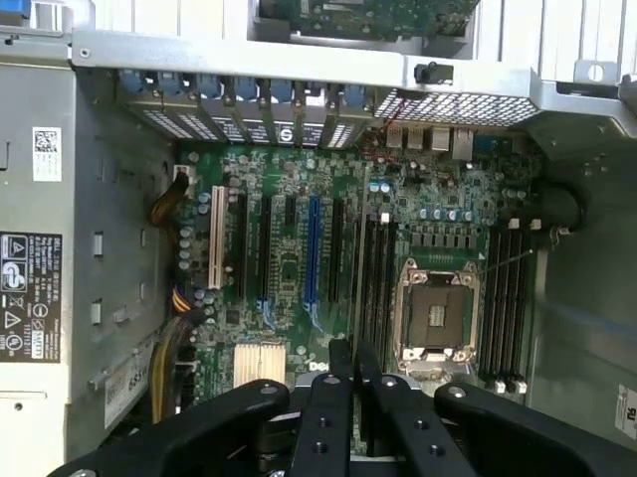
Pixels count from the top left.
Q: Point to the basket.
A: No basket in view, so I can't say.
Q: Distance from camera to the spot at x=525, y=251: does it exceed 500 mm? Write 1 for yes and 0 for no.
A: 0
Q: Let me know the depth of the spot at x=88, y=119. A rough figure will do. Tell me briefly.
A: Close to 199 mm.
